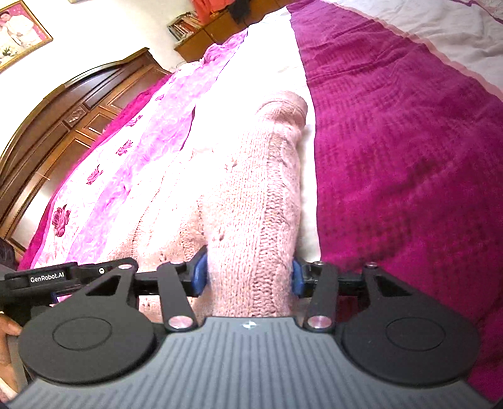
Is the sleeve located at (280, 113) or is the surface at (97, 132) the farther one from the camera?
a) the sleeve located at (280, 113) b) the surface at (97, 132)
b
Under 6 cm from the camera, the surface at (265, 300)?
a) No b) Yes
a
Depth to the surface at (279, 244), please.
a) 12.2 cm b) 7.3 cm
a
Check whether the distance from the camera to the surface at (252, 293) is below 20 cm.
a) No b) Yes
b
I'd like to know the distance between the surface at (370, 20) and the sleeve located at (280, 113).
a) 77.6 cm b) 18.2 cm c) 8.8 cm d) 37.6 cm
d
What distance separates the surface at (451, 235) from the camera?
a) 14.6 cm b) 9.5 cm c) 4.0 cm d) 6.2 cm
b
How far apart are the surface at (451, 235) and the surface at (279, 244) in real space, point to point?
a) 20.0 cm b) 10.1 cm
b
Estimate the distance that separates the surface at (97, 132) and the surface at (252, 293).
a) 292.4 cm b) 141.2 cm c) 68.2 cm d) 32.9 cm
b
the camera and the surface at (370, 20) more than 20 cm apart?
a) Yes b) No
a
